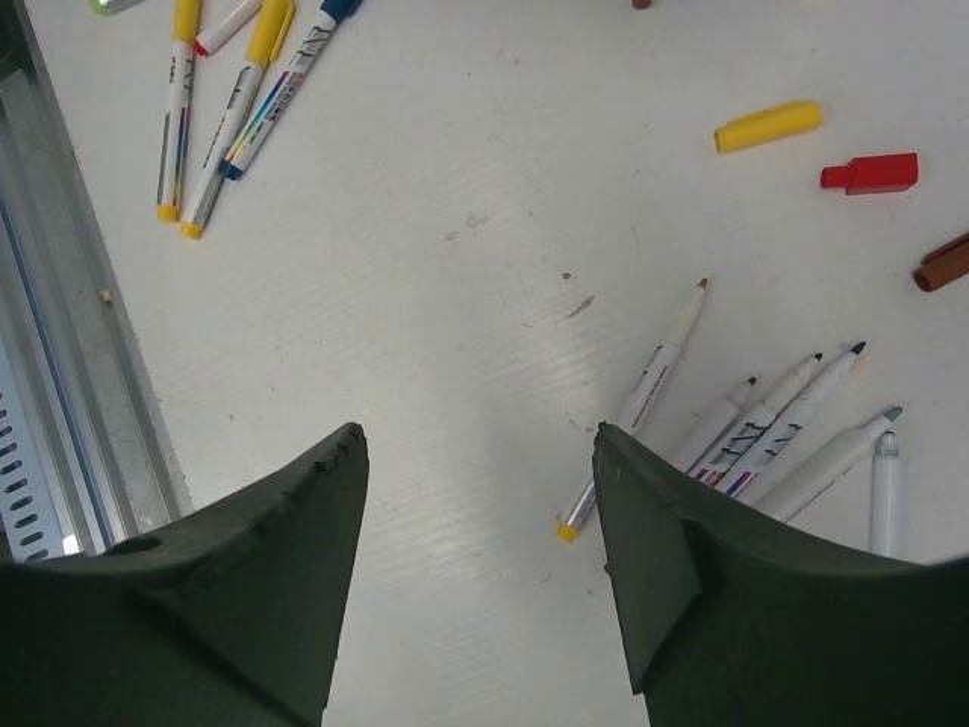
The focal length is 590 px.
Input: Which way is the yellow cap near (795,117) from the fingertips, left or right, and how far? Answer in a sentence.
Output: My estimate is 134 mm right.
Input: In the approach direction, what's the distance between the fingertips and the yellow cap near (795,117)? Tell me briefly.
Output: Roughly 161 mm.
